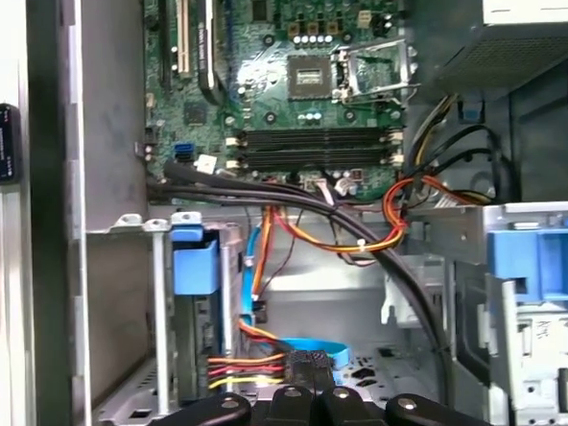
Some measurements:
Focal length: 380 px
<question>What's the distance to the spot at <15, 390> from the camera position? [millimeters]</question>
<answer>Estimated at 380 millimeters.</answer>
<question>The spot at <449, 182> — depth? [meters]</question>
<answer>It's about 0.365 meters away.</answer>
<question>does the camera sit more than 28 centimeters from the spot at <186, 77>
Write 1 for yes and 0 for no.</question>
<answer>1</answer>
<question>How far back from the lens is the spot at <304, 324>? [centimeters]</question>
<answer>About 37.3 centimeters.</answer>
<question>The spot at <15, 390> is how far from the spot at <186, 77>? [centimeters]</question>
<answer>35.7 centimeters or so.</answer>
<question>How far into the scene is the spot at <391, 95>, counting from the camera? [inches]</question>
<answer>Approximately 13.6 inches.</answer>
